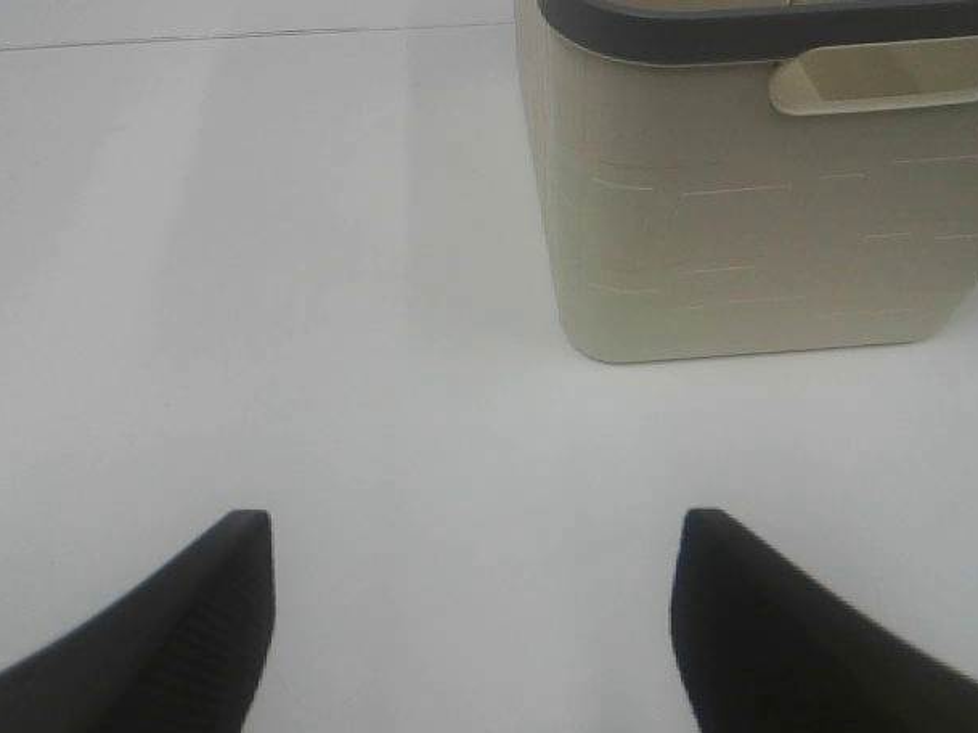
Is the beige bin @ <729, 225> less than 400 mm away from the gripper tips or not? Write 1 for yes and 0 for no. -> 1
